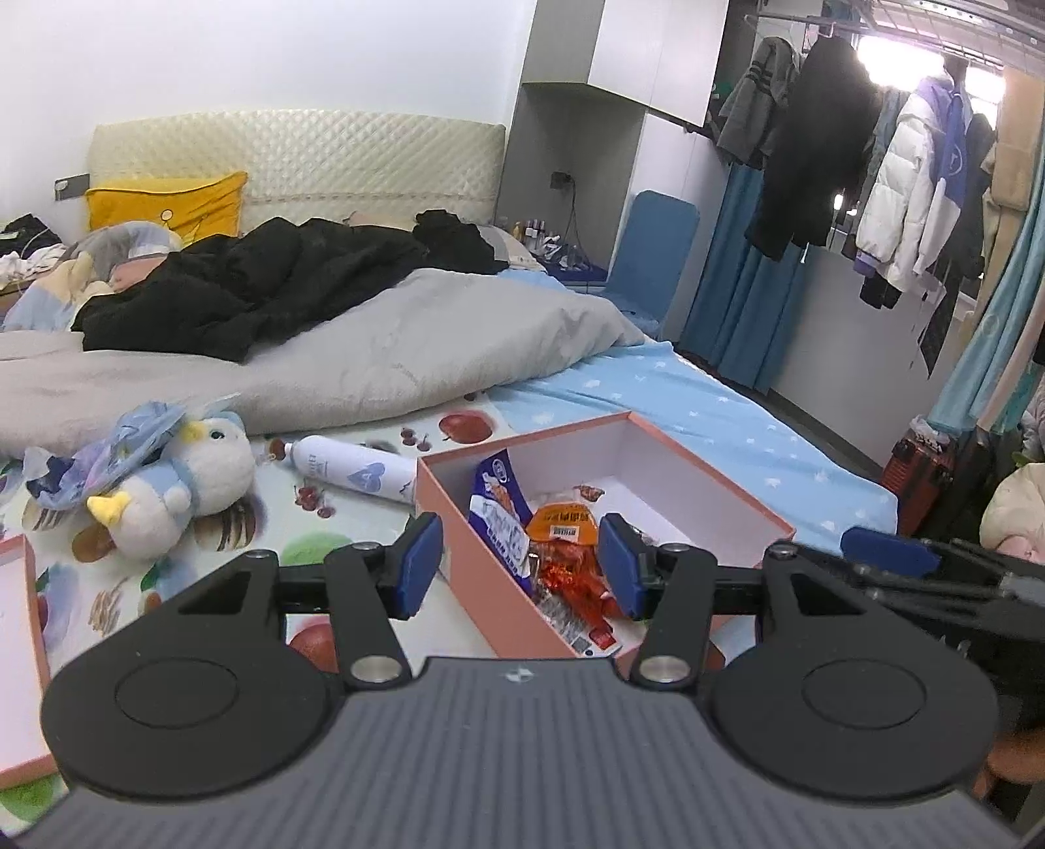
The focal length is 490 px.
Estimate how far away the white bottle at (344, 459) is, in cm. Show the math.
Physical size ≈ 5.9 cm
Opposite edges: (338, 486), (349, 442)
Size in pixels = √((349 - 338)² + (486 - 442)²) = 45 px
Depth = focal length · physical size / size in pixels = 490 · 5.9 / 45 = 64.2 cm
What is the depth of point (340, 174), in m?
1.703
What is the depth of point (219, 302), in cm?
72.4
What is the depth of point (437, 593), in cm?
50.5
